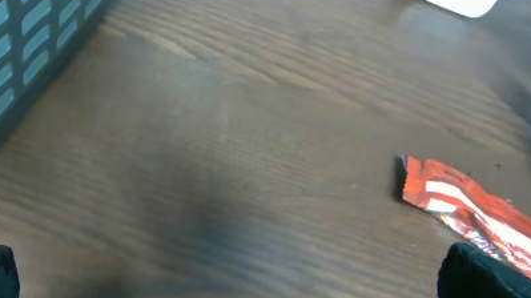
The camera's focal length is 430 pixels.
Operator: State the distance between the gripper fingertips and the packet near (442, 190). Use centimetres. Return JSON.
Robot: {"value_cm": 28.0}
